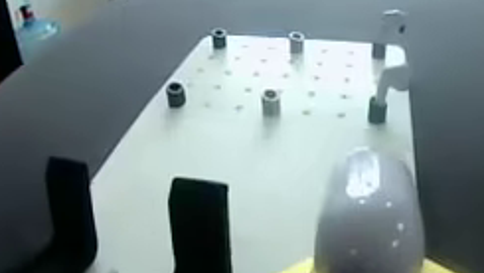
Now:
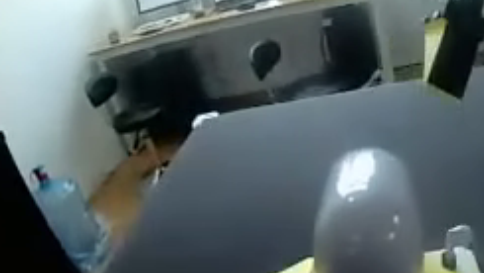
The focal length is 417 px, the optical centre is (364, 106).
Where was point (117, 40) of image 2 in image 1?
out of view
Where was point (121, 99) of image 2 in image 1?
out of view
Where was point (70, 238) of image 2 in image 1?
hidden
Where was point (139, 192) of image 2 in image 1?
hidden
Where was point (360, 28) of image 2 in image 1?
out of view
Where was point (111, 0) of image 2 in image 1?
out of view
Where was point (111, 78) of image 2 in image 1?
out of view
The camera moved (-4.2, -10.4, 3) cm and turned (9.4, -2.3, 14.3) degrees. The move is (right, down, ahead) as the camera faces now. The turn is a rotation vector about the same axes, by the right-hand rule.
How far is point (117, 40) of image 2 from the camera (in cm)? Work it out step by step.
In image 1: out of view, so can't triangulate
Depth ≈ 213.0 cm
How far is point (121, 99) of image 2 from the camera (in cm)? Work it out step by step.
In image 1: out of view, so can't triangulate
Depth ≈ 233.4 cm
